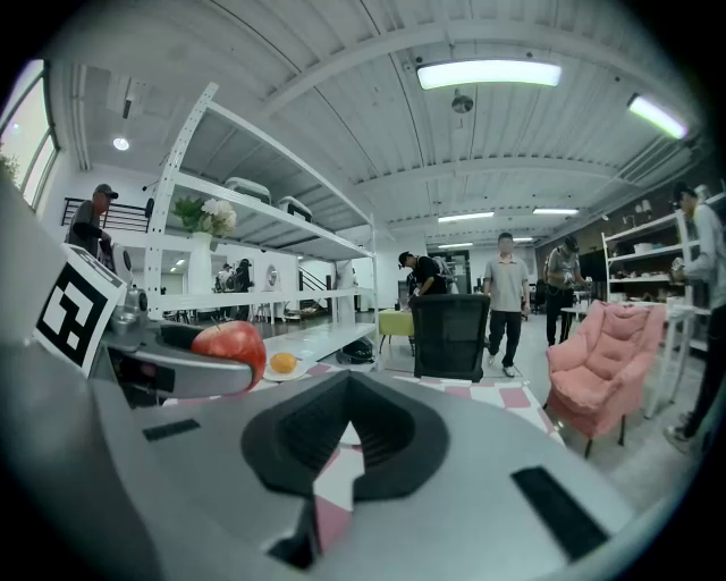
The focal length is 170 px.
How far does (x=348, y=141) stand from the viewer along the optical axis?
5.673ft

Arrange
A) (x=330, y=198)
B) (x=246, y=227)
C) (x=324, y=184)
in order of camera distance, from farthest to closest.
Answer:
(x=330, y=198) > (x=324, y=184) > (x=246, y=227)

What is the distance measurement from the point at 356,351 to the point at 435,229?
4.158 meters

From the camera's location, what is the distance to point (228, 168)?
0.808 metres

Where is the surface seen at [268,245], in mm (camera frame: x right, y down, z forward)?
(-759, -369, 1333)

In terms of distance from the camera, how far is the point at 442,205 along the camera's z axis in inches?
133.43

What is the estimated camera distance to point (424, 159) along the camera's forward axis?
2.041 meters

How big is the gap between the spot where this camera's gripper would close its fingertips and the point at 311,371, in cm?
48.5

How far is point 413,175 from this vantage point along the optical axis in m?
2.285

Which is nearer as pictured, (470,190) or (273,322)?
(470,190)

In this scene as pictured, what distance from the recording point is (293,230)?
104.7cm

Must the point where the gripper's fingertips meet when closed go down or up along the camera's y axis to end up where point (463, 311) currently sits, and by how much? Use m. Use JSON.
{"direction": "down", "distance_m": 0.080}

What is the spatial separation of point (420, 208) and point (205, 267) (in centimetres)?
404.7

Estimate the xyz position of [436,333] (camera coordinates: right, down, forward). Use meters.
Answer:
(0.506, 0.285, 1.037)

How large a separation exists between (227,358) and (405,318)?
2.399 m

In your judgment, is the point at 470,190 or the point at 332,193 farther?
the point at 470,190

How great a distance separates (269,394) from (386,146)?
8.620ft

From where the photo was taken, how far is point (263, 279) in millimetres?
4421

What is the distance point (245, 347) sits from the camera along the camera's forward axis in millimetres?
133

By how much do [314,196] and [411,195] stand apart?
2.464m

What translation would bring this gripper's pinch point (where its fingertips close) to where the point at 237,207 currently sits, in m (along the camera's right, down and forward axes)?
(-0.528, -0.419, 0.522)

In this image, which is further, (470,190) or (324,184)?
(470,190)

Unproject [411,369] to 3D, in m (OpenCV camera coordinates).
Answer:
(0.664, 1.003, 1.978)

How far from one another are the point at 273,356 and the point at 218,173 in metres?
1.225

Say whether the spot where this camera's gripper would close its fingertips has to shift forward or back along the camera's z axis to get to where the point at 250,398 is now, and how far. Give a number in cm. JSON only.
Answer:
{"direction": "back", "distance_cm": 3.8}

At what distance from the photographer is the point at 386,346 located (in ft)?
9.451

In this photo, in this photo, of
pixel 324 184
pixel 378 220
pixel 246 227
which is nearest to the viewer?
pixel 246 227
